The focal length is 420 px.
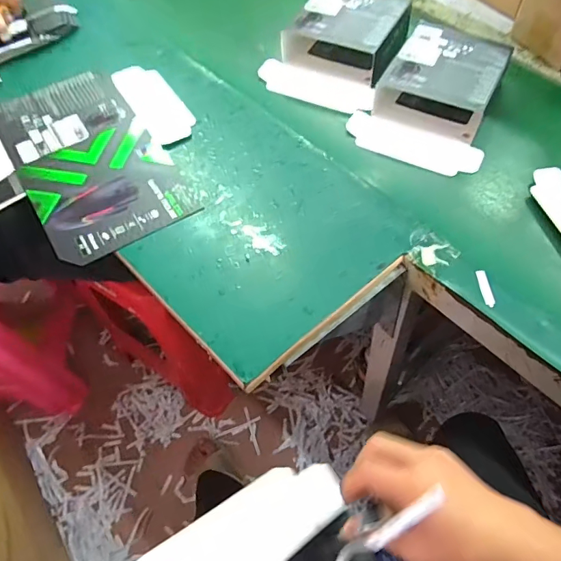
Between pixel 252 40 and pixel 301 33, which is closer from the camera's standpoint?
pixel 301 33

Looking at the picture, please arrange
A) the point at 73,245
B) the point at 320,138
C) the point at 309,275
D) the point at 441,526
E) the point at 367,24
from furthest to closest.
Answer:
the point at 367,24 > the point at 320,138 > the point at 73,245 > the point at 309,275 > the point at 441,526

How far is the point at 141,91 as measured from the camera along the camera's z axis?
0.747 meters

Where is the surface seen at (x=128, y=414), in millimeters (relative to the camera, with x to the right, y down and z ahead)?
(-425, 394, 1250)

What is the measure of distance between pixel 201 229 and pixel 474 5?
2.328 ft

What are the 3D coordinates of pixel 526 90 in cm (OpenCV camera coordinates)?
(40.7, -30.9, 68.4)

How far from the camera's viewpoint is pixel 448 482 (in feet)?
0.990

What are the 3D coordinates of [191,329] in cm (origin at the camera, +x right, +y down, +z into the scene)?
(-9.5, 5.9, 48.7)

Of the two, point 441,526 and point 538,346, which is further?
point 538,346

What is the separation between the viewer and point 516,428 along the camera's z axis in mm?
1063

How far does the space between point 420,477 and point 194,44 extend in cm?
81.0

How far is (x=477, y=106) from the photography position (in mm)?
587

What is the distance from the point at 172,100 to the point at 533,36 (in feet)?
2.019

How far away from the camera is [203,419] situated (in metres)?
1.219

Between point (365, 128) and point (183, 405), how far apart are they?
927 mm

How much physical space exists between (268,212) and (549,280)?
0.361 metres

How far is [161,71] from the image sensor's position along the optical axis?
2.545 feet

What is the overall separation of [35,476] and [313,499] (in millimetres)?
1056

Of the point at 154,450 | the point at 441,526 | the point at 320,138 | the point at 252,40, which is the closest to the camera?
the point at 441,526

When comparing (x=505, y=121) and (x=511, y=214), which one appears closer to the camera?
(x=511, y=214)

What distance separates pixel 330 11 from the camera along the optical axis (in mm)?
739

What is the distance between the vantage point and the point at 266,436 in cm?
116.3

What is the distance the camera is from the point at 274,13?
0.889 metres
